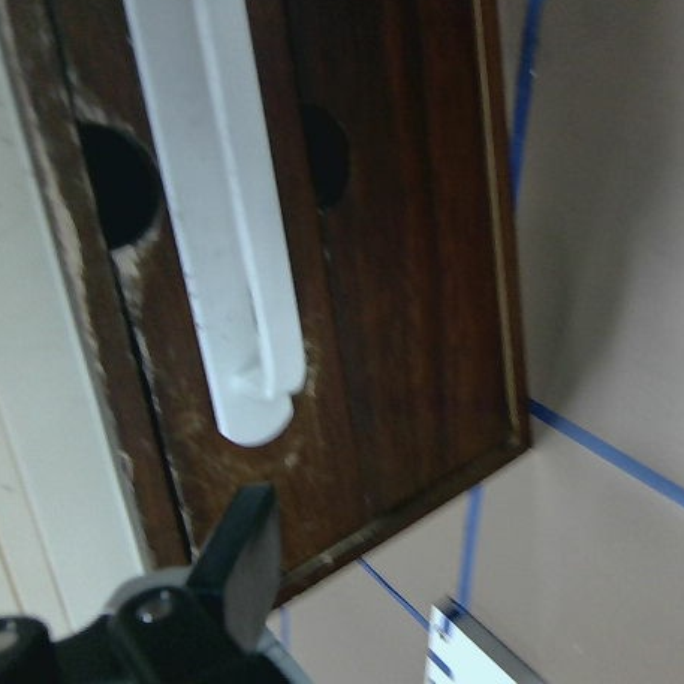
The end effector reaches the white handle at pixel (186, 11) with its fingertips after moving 9 centimeters to the left, 12 centimeters up and 8 centimeters forward.
